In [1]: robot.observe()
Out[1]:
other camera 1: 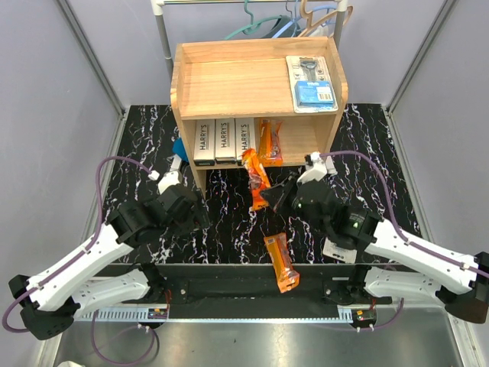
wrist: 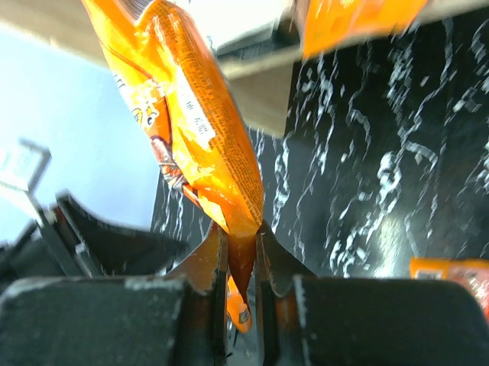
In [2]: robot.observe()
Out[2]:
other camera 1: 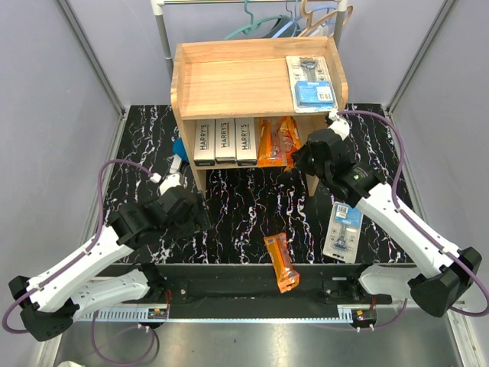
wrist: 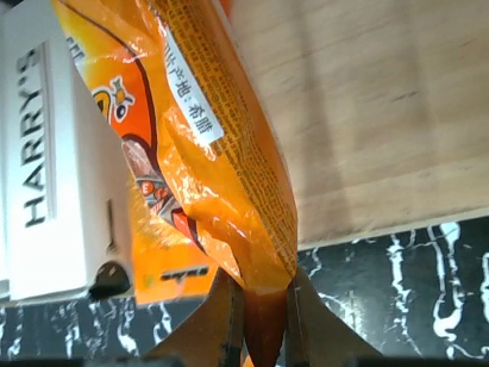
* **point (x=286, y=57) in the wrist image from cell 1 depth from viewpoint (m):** 0.205
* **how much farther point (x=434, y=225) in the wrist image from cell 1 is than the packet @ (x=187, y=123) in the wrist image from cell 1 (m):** 0.202
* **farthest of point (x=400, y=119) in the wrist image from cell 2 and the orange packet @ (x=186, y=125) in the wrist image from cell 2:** point (x=400, y=119) in the wrist image from cell 2
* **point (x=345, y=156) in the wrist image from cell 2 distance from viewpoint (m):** 0.192
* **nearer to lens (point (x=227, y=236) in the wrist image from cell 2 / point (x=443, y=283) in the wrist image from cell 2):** point (x=227, y=236) in the wrist image from cell 2
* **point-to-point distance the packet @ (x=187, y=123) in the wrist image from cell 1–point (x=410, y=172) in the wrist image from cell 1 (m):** 0.307
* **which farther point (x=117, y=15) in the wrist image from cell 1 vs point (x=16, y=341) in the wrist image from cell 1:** point (x=117, y=15) in the wrist image from cell 1
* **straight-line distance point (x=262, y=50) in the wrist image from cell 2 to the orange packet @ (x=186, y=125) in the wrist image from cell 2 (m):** 0.119
